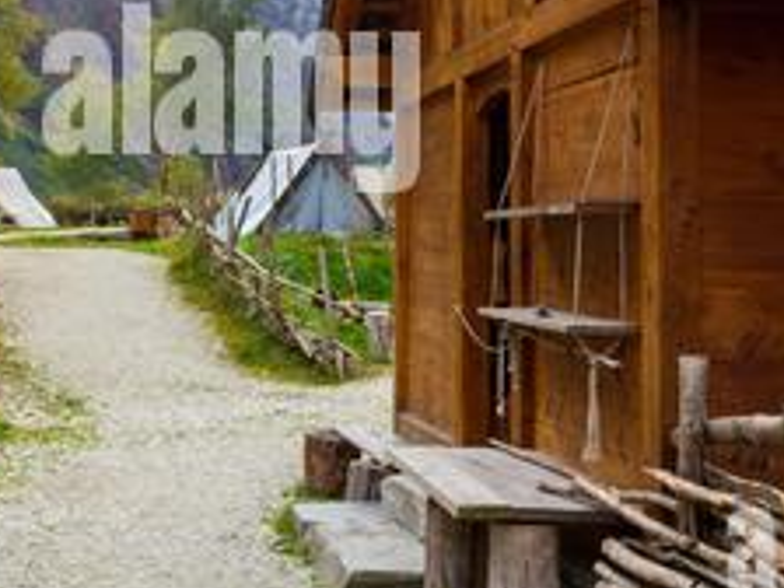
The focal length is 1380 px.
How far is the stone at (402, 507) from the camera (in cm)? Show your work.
Edge pixels: (381, 483), (424, 527)
Real size ≈ 35.7 cm
Apparent size = sqrt((424 - 381)^2 + (527 - 483)^2) = 62 px
Depth = focal length * real size / apparent size = 1380 * 35.7 / 62 = 794.6 cm
